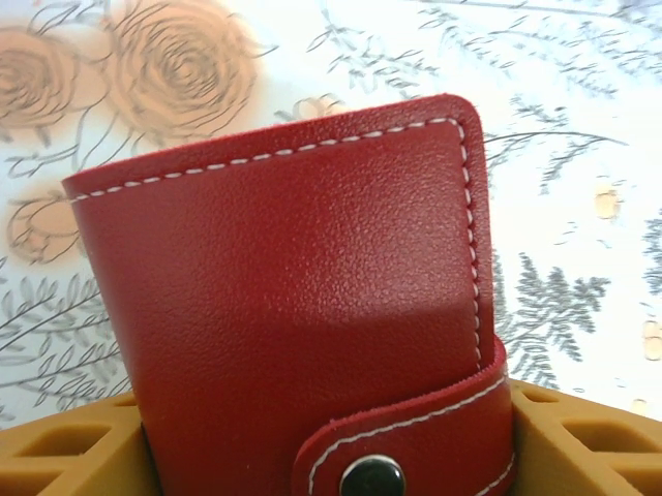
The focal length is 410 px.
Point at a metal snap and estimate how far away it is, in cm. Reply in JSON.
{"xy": [372, 477], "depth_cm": 5.7}
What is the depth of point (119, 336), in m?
0.06
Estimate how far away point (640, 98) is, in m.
0.15
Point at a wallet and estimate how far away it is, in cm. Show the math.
Position in the image: (310, 310)
Edge pixels: (125, 361), (492, 291)
Span in pixels = sqrt((492 - 125)^2 + (361 - 291)^2) = 374 px
True span ≈ 5.6 cm
Depth = focal length * true span / span in pixels = 410 * 5.6 / 374 = 6.1 cm
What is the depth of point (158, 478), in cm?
7.4
